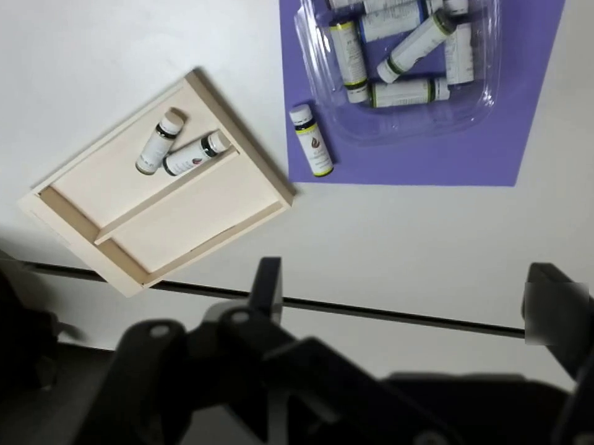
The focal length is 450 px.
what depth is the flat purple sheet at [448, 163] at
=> 50.1 centimetres
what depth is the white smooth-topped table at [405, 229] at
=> 55.9 centimetres
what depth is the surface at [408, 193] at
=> 52.9 centimetres
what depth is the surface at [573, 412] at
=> 7.3 centimetres
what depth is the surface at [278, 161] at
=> 52.4 centimetres
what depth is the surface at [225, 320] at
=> 11.4 centimetres
